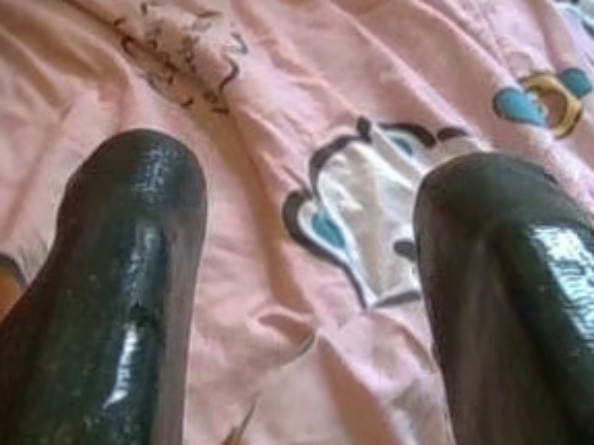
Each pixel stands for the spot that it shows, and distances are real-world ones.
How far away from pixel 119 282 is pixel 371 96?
0.586 metres

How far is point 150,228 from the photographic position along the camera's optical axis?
81 millimetres

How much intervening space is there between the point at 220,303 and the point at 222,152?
0.130 meters

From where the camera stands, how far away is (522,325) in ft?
0.232

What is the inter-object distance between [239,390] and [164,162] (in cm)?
34.9

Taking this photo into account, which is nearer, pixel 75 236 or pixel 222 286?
pixel 75 236

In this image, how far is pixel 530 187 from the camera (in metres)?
0.089

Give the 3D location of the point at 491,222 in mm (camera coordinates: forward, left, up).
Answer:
(82, -19, 0)

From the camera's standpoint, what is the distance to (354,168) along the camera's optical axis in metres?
0.578

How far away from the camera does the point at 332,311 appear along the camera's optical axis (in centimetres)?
47.0

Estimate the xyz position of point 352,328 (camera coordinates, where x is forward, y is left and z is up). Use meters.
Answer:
(0.444, -0.028, -0.054)

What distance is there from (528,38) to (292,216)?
1.103ft

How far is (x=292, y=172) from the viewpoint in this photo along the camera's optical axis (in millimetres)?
555

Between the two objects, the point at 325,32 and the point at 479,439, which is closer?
the point at 479,439

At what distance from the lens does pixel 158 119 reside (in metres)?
0.580

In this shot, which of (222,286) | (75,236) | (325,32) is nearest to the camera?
(75,236)

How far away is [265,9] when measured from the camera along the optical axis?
71.1cm

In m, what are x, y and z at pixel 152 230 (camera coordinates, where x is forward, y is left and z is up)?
(0.080, 0.014, -0.001)

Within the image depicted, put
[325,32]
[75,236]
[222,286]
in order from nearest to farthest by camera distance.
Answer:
1. [75,236]
2. [222,286]
3. [325,32]

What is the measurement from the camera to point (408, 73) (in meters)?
0.664

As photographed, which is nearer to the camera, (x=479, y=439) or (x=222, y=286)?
(x=479, y=439)

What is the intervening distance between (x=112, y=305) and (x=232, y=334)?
0.398m

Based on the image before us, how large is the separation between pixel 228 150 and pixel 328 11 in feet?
0.706
